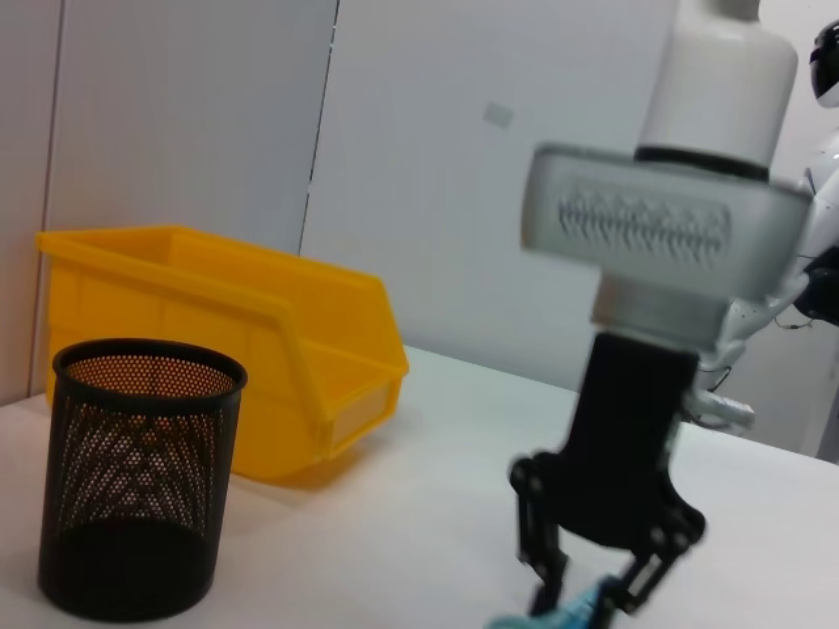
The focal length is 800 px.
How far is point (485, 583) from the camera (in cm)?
43.5
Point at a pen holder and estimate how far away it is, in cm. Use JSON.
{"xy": [138, 498], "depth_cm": 33.6}
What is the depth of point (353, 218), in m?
0.909
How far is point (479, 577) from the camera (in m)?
0.440
